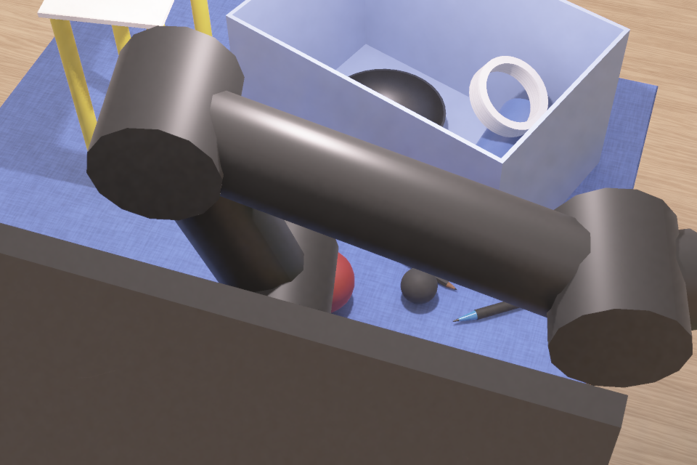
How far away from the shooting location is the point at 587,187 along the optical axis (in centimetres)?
139.6

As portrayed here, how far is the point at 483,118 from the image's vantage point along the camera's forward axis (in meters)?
1.308

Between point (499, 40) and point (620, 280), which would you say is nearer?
point (620, 280)

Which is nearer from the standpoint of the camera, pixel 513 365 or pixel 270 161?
pixel 513 365

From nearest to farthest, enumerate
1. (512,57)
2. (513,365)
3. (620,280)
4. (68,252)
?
1. (513,365)
2. (68,252)
3. (620,280)
4. (512,57)

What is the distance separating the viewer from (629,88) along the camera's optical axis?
150.8cm

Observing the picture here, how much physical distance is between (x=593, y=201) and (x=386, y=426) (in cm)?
32.2

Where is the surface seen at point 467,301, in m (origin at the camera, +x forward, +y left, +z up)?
(1.288, -0.139, -0.080)

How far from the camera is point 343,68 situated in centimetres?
153.7

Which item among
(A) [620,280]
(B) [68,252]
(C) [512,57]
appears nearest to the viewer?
(B) [68,252]

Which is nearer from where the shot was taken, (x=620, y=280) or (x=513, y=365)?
(x=513, y=365)

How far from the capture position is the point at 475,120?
1469 mm

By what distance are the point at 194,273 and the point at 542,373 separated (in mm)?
791

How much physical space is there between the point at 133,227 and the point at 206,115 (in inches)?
20.91

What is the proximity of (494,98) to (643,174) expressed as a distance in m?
1.101

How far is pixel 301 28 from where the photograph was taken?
55.64 inches

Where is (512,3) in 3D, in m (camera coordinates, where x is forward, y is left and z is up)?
(1.337, -0.197, 0.276)

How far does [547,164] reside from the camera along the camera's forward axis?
1.250 metres

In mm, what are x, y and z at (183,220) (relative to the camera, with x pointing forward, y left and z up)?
(944, 140, 10)

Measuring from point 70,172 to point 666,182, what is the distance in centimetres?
147.3

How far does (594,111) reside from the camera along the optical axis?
1297 mm

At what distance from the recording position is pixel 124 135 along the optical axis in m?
0.839

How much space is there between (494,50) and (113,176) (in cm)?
67.4
